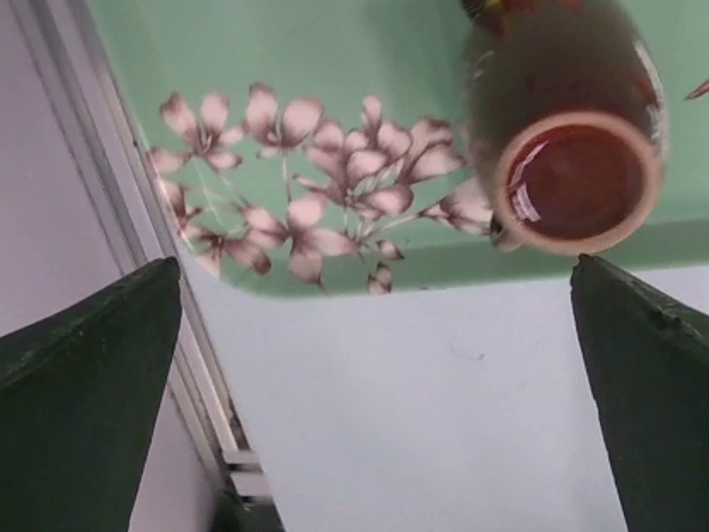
> Which way should the camera pan to push the mug out of the frame as quickly as possible: right or left?
left
> From the camera's perspective, if the gripper moves sideways to knock the mug aside, is the gripper side closest to the mug its right or left?
right
